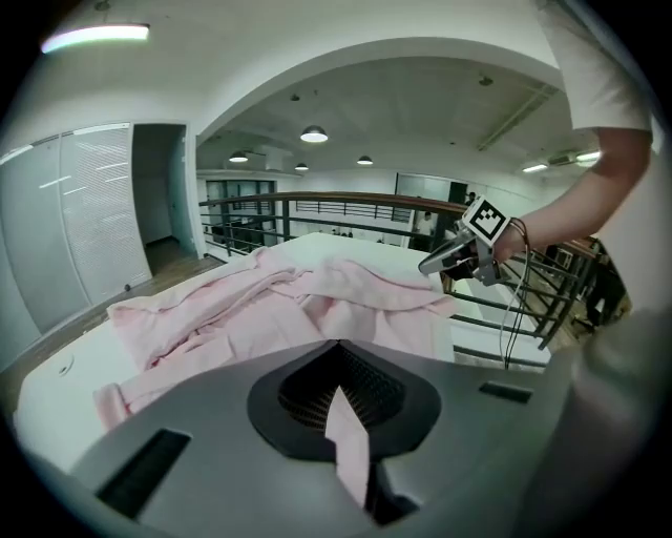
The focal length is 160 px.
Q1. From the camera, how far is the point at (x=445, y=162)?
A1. Looks like 4564 mm.

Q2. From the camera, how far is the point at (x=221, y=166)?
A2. Looks like 4193 mm.

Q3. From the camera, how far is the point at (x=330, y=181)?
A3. Looks like 7036 mm.

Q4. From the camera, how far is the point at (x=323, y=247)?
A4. Looks like 653 mm.

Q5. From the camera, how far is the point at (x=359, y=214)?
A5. Looks like 7133 mm.

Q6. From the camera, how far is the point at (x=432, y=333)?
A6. Looks like 249 mm.

